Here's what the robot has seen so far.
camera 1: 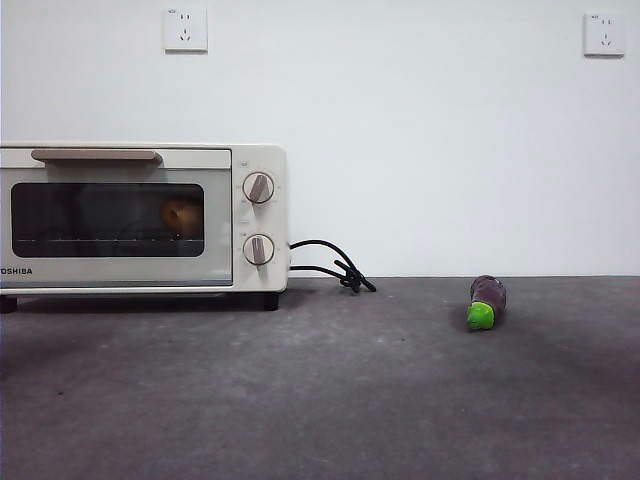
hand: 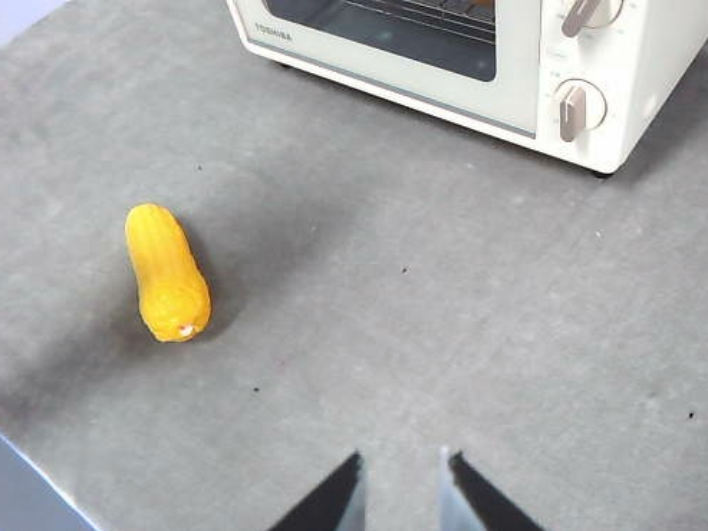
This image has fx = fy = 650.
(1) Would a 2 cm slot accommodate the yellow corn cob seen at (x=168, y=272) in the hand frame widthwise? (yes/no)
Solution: No.
